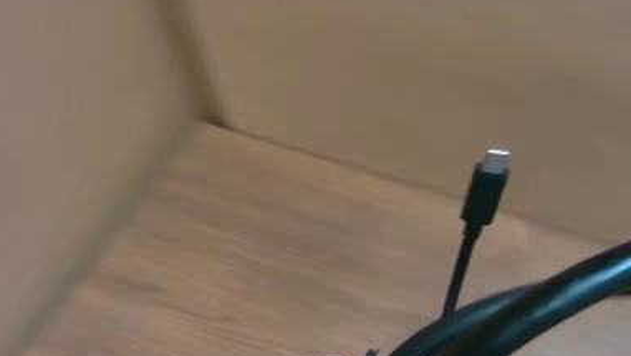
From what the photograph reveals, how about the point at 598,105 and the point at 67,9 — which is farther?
the point at 67,9

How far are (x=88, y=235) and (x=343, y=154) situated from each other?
0.353 metres

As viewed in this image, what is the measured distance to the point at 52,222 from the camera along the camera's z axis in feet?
2.204

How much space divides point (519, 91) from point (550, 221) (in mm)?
206

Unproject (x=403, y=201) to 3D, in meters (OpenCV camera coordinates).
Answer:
(0.119, 0.031, 0.715)

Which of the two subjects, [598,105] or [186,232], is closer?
[598,105]

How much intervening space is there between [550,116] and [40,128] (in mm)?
548

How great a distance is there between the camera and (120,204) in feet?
2.510

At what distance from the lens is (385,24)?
0.550 meters

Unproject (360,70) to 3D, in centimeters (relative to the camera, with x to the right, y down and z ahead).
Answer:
(5.2, -12.2, 61.5)

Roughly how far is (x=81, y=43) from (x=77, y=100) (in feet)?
0.211

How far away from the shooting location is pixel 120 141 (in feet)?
2.409

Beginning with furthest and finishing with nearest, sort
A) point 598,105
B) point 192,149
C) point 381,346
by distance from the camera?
point 192,149 → point 381,346 → point 598,105

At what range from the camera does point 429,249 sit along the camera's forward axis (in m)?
0.665

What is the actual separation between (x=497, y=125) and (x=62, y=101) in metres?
0.487

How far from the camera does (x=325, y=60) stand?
63.1 cm

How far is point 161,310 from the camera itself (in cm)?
66.4

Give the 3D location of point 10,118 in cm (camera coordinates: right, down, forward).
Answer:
(-31.1, -6.1, 58.6)

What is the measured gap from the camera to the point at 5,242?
621 mm

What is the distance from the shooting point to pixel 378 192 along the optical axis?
0.728 metres

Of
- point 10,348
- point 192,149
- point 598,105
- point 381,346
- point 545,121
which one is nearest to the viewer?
point 598,105

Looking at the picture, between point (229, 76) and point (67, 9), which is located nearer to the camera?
point (67, 9)

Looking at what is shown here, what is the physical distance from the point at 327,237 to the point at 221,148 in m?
0.227
